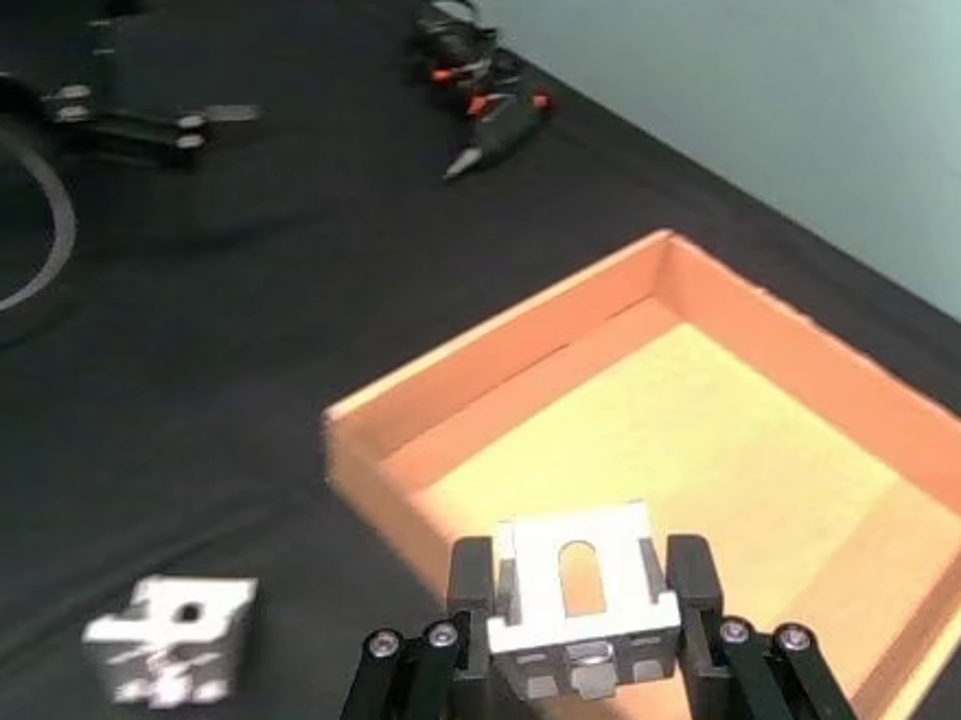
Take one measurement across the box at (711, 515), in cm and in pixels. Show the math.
Physical size ≈ 20.2 cm
Opposite edges: (450, 342), (940, 668)
Size in pixels = √((940 − 450)² + (668 − 342)²) = 589 px
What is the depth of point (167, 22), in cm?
60.7
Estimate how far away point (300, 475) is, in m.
0.335
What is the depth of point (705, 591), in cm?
14.5
